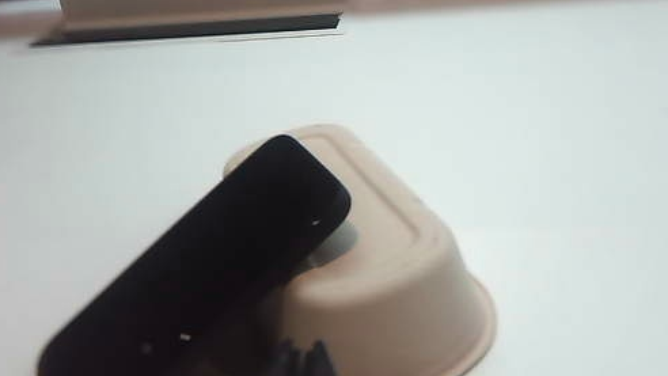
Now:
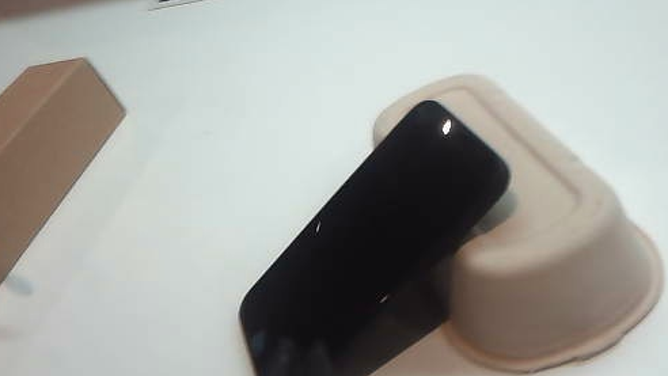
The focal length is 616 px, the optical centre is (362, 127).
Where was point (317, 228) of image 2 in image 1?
[150, 259]
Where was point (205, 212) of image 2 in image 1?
[25, 252]
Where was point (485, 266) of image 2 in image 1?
[316, 297]
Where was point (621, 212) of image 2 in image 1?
[457, 253]
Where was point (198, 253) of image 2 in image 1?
[6, 294]
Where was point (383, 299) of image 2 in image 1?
[202, 331]
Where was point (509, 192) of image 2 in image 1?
[349, 223]
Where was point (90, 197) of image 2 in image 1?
out of view
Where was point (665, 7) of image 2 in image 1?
[519, 94]
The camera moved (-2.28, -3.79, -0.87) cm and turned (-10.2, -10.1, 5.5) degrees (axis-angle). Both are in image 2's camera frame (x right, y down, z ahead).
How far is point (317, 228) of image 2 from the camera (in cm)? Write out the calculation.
Match in image 1: (150, 259)
Lens distortion: small
Corrected for the turn = (150, 259) rotated by (10.2, 10.1, -5.5) degrees = (277, 158)
Shift in y = 158 - 228 = -70 px
Pixels from centre = 158 - 127 = 31 px
Depth = (focal length · move down - pixels from centre · move ahead) / shift = (616 · (-3.79) - 31 · (-0.87)) / (-70) = (-2334.64 - (-26.97)) / (-70) = -2307.67 / (-70) = 33.0 cm
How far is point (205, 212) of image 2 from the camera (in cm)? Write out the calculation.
Match in image 1: (25, 252)
Lens distortion: small
Corrected for the turn = (25, 252) rotated by (10.2, 10.1, -5.5) degrees = (168, 159)
Shift in y = 159 - 212 = -53 px
Pixels from centre = 159 - 127 = 32 px
Depth = (focal length · move down - pixels from centre · move ahead) / shift = (616 · (-3.79) - 32 · (-0.87)) / (-53) = (-2334.64 - (-27.84)) / (-53) = -2306.8 / (-53) = 43.5 cm
